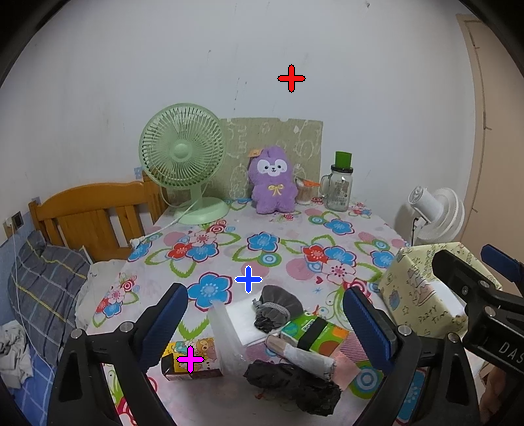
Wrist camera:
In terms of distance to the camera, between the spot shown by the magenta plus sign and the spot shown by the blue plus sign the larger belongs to the spot shown by the blue plus sign.
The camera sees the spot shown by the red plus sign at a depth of 52.7 centimetres.
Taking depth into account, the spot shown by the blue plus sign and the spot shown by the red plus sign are 62.8 centimetres apart.
